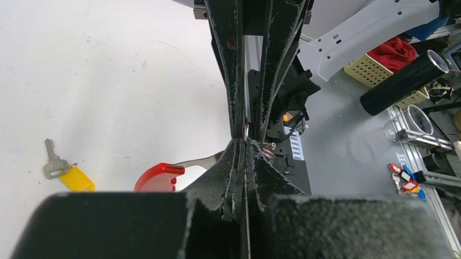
Question: To set a sponge in the opposite half of the image from the yellow plastic tag at x=77, y=181, should the robot put it in the left or right half?
Answer: right

Question: Was the camera aimed too far left to have the yellow plastic tag at x=77, y=181 centred?
Answer: no

